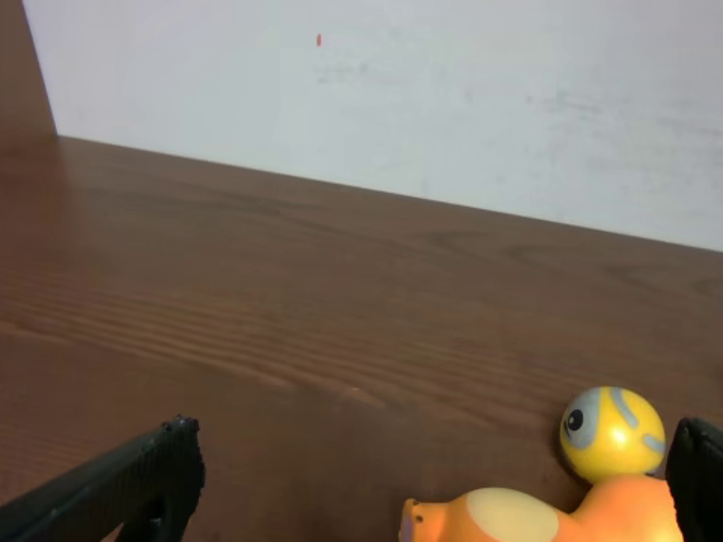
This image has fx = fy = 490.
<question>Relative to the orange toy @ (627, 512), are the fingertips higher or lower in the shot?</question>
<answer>higher</answer>
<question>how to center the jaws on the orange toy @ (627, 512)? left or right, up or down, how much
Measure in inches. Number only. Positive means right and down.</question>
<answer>+3, +5</answer>
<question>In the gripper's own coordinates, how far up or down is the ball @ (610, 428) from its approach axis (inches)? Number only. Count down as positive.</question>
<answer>+5</answer>
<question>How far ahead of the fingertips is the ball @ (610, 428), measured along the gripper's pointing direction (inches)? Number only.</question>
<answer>5</answer>
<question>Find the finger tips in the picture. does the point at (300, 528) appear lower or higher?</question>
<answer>lower</answer>
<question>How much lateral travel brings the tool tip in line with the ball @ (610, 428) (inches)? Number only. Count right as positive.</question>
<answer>+4</answer>
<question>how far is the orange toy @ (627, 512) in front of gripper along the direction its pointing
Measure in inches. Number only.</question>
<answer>3</answer>
